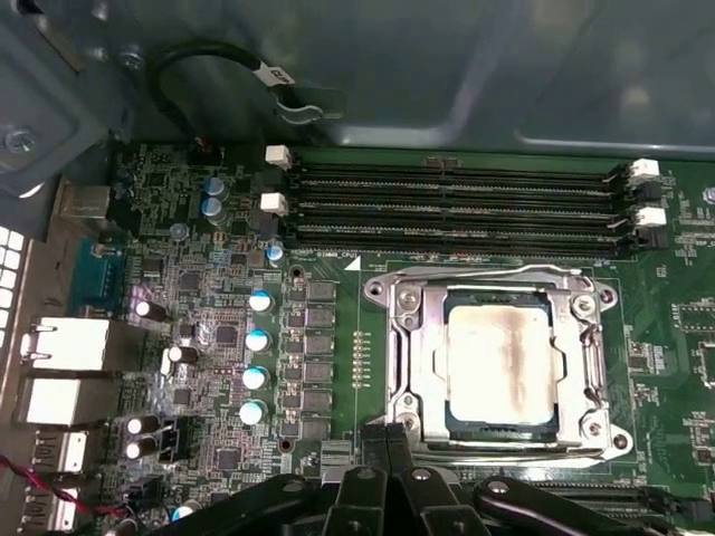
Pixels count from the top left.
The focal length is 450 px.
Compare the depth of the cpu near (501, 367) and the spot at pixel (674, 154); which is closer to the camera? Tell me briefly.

It's the cpu near (501, 367).

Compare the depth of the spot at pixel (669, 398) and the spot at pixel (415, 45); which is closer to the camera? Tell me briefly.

It's the spot at pixel (415, 45).

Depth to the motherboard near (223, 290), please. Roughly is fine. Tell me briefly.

About 178 mm from the camera.

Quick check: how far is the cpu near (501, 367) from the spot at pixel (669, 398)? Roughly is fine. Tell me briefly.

Just about 70 mm.

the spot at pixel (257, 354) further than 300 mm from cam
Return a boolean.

False

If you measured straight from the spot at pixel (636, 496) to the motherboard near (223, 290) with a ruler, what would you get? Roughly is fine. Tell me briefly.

Somewhere around 173 mm.

